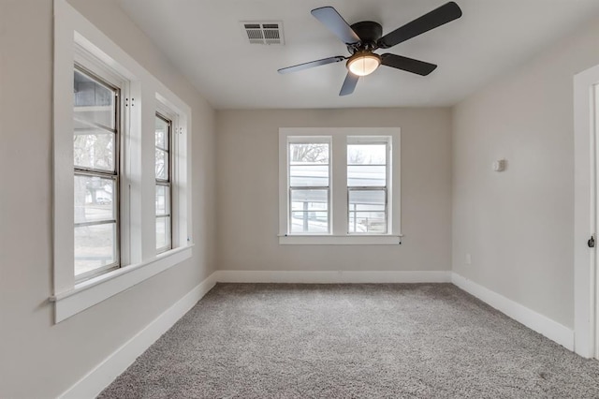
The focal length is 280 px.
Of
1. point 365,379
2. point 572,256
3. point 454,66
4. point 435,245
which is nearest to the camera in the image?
point 365,379

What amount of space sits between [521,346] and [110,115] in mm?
3680

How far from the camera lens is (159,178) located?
2.82 m

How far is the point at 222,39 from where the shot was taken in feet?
7.61

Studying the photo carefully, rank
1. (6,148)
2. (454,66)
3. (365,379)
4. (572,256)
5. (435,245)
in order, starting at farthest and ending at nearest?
1. (435,245)
2. (454,66)
3. (572,256)
4. (365,379)
5. (6,148)

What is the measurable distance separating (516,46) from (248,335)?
3400 millimetres

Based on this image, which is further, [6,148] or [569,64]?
[569,64]

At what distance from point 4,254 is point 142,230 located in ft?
3.27

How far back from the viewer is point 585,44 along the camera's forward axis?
2.13 meters

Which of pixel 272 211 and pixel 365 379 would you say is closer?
pixel 365 379

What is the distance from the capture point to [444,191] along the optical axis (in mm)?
4055

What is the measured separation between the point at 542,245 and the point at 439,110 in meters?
2.27

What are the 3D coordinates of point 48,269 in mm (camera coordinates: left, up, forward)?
(1255, -348, 1415)

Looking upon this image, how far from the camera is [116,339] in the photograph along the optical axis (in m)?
1.93

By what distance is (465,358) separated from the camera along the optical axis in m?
2.13

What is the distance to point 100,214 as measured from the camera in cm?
196

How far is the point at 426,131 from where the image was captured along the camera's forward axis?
13.3 feet

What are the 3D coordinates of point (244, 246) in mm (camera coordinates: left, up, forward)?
(796, -687, 4117)

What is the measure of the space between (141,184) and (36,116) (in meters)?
0.88

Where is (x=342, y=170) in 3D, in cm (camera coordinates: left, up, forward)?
(-61, 41, 408)

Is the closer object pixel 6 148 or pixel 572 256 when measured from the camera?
pixel 6 148

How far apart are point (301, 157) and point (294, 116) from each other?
60cm

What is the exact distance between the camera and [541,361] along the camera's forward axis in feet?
6.88
